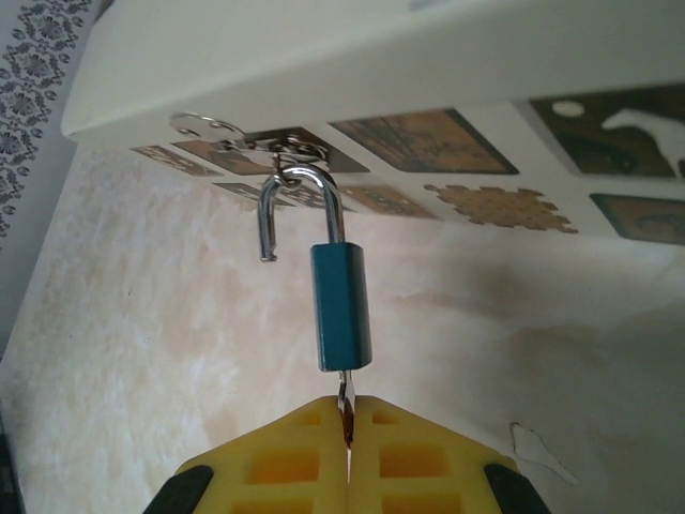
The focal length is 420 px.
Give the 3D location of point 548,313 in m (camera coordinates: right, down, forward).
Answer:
(0.050, 0.013, 0.102)

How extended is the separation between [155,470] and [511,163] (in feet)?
0.727

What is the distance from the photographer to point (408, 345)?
12.7 centimetres

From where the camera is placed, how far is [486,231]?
4.69 inches

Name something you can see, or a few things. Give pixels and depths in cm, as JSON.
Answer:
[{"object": "cream box", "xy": [353, 55], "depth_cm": 5.4}, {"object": "padlock", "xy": [340, 305], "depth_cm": 8.2}, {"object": "key", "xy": [345, 402], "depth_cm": 8.6}]

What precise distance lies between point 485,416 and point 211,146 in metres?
0.102

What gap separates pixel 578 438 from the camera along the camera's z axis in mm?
91

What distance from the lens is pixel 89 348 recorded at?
327 millimetres

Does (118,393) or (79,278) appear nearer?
(118,393)

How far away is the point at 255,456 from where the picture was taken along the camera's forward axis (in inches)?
2.70

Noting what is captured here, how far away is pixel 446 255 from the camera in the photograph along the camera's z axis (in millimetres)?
126

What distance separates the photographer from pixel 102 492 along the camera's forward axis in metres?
0.246

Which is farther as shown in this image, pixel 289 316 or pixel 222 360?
pixel 222 360

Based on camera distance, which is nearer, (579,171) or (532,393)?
(579,171)

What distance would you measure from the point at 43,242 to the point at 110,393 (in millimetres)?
406

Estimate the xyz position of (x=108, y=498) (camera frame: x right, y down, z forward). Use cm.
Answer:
(-13.4, 13.6, 23.8)

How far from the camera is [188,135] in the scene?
112 millimetres

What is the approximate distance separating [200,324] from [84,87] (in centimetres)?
11.9
